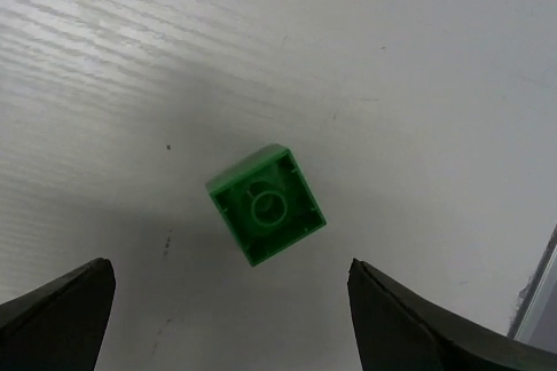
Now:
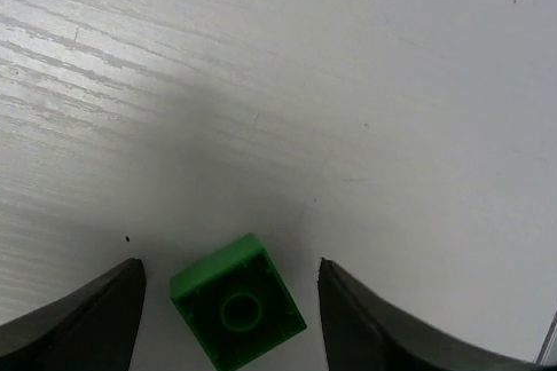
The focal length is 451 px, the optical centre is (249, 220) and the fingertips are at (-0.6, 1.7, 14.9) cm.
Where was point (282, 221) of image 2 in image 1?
[301, 139]
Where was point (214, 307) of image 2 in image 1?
[246, 204]
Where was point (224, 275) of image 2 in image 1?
[255, 173]
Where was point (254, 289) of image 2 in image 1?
[280, 188]
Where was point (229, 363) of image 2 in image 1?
[258, 254]
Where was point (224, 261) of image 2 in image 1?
[254, 162]
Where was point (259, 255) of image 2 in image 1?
[285, 156]
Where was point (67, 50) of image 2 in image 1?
out of view
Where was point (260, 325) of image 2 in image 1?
[286, 221]
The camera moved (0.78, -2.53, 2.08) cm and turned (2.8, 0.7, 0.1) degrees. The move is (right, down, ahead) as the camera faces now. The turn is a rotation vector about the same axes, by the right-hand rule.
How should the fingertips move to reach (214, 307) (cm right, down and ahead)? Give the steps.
In image 1: (246, 204)
Lens distortion: small
Without the rotation = (246, 204) rotated by (-2.8, -0.7, -0.1) degrees = (240, 226)
Parallax in y = 226 - 307 = -81 px
Pixels from centre = 226 - 220 = 6 px
Depth = (focal length * move down - pixels from centre * move ahead) / parallax = (451 * (-2.53) - 6 * 2.08) / (-81) = (-1141.03 - 12.48) / (-81) = -1153.51 / (-81) = 14.2 cm
Right of the camera = (x - centre x) * depth / focal length = (214 - 249) * 14.2 / 451 = -1.1 cm
Down from the camera = (y - centre y) * depth / focal length = (307 - 220) * 14.2 / 451 = 2.7 cm
From the fingertips = (right, down, depth) - fingertips = (-1.1, 2.7, 14.2) - (-0.6, 1.7, 14.9) = (-0.5, 1.0, -0.7) cm
Is that point where the fingertips would close? yes
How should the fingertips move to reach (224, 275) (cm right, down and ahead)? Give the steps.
In image 1: (255, 173)
Lens distortion: small
Without the rotation = (255, 173) rotated by (-2.8, -0.7, -0.1) degrees = (249, 195)
Parallax in y = 195 - 275 = -80 px
Pixels from centre = 195 - 220 = -25 px
Depth = (focal length * move down - pixels from centre * move ahead) / parallax = (451 * (-2.53) - (-25) * 2.08) / (-80) = (-1141.03 - (-52)) / (-80) = -1089.03 / (-80) = 13.6 cm
Right of the camera = (x - centre x) * depth / focal length = (224 - 249) * 13.6 / 451 = -0.8 cm
Down from the camera = (y - centre y) * depth / focal length = (275 - 220) * 13.6 / 451 = 1.7 cm
From the fingertips = (right, down, depth) - fingertips = (-0.8, 1.7, 13.6) - (-0.6, 1.7, 14.9) = (-0.2, 0.0, -1.3) cm
Is that point where the fingertips would close? maybe
